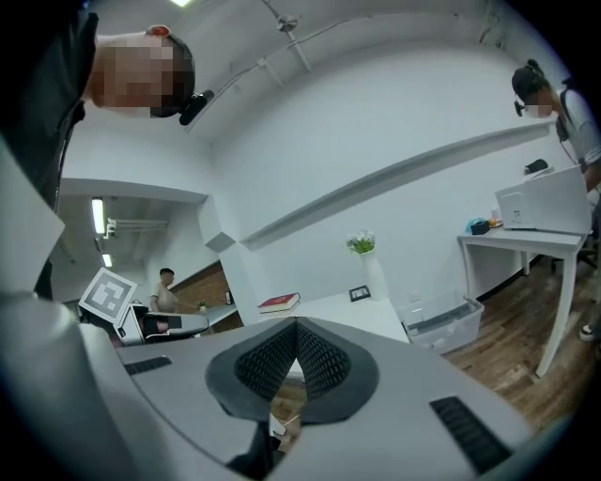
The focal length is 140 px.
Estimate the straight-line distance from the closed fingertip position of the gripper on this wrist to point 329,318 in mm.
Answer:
619

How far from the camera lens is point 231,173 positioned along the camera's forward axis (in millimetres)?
1535

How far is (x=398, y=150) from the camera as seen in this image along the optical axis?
0.86 meters

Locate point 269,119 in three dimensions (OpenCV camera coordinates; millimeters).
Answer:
(-317, -1446, 1278)

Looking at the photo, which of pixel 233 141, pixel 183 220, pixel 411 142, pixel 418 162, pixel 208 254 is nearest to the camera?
pixel 411 142

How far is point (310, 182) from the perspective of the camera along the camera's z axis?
1178mm

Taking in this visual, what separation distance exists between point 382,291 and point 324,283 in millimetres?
796

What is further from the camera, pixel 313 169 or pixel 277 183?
pixel 277 183

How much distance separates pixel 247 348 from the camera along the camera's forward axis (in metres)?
0.06

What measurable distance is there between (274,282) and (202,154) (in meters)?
1.96

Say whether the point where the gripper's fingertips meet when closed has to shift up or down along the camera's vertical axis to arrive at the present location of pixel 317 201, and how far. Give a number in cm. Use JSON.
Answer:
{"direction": "up", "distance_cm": 45.8}

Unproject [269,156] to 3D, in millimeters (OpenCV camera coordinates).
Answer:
(-290, -941, 1312)

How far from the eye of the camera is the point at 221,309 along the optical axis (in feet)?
6.04

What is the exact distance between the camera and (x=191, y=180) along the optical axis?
129.5 centimetres

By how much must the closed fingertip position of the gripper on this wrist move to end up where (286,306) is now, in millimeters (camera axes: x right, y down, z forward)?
(-62, 320, 744)

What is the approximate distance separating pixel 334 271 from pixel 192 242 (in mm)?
2239

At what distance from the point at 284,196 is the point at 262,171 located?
0.41 metres

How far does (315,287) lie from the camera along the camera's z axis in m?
1.40

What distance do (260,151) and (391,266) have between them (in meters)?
1.73

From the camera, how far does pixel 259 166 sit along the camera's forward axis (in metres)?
1.37

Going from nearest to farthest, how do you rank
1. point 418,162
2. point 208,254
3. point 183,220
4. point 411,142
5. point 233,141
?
point 411,142, point 418,162, point 233,141, point 208,254, point 183,220

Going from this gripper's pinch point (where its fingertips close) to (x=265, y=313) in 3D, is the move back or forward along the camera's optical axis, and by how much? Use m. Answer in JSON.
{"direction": "forward", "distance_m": 0.824}

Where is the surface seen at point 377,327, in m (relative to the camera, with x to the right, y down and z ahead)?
(0.282, 0.286, 0.429)

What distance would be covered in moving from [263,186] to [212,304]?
2159mm

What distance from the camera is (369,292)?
2.299 ft

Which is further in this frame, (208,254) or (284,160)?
(208,254)
